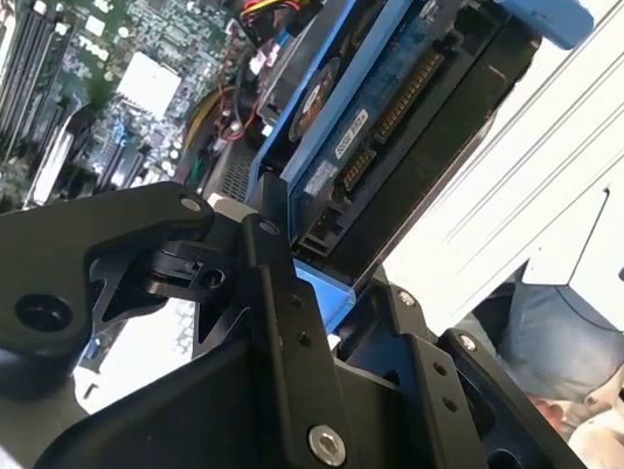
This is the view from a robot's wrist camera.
Determine whether point (614, 116) or the disk @ (390, 132) is closer to the camera.
the disk @ (390, 132)
Is point (203, 246) nearer to the point the photo was taken from than the seated person @ (554, 344)? Write 1 for yes and 0 for no.
1
Camera-to-point (209, 370) range?
7 centimetres.
Tell me which of point (425, 255) and point (161, 69) is more distant from the lens.
point (425, 255)
Find which of point (8, 186) and point (179, 45) lies farther from the camera.
Farther: point (8, 186)
Kindly provide the distance between the seated person @ (554, 344) and point (209, 370).
The distance is about 94 centimetres.
